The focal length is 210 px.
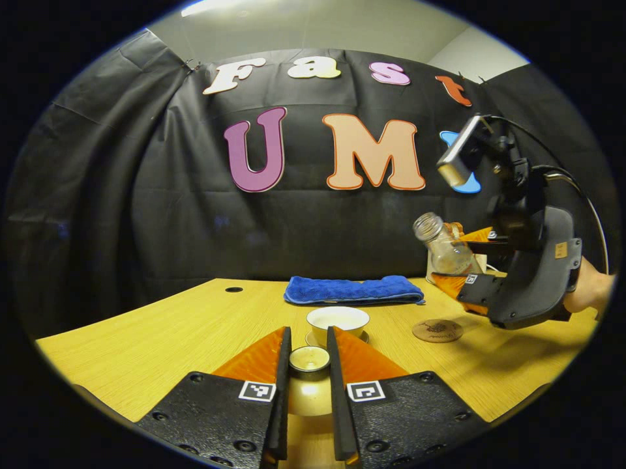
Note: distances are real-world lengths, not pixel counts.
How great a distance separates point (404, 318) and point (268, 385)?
1.134 feet

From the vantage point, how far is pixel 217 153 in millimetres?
635

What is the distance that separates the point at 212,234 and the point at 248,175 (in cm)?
25.1

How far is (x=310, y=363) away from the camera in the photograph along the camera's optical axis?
0.312 ft

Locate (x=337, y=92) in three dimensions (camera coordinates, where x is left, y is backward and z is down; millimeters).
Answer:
(-100, -643, -644)

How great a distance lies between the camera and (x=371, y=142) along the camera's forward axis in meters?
0.64

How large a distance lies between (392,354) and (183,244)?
699mm

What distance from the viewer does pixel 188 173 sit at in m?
0.63

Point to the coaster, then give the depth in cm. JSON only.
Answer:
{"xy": [437, 331], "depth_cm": 25.7}

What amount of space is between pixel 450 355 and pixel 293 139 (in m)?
0.75

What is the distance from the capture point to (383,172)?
633 mm

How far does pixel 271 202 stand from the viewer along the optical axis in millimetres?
638

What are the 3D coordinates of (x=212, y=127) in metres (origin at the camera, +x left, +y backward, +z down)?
(0.383, -0.636, -0.469)

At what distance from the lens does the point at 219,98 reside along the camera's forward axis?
640 mm

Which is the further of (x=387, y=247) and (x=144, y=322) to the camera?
(x=387, y=247)

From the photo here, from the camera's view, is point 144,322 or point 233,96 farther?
point 233,96

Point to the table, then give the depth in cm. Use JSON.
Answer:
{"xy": [180, 325], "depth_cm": 28.4}

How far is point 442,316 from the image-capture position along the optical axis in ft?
1.03

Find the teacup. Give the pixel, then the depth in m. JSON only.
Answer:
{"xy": [338, 320], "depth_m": 0.261}

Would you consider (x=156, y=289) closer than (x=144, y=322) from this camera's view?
No
